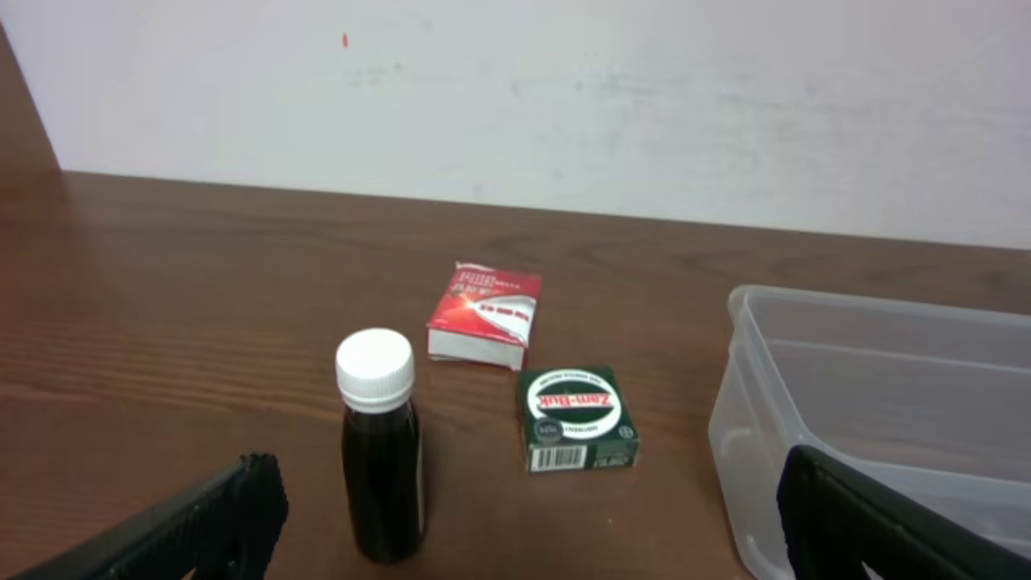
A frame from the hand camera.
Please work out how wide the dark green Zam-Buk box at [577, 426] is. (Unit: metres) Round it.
My estimate is 0.06 m.
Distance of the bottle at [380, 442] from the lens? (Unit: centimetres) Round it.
Roughly 21 cm.
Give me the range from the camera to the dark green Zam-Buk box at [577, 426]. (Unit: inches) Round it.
Around 12 in.
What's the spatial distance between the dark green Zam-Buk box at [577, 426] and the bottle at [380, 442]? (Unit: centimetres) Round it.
Approximately 13 cm.
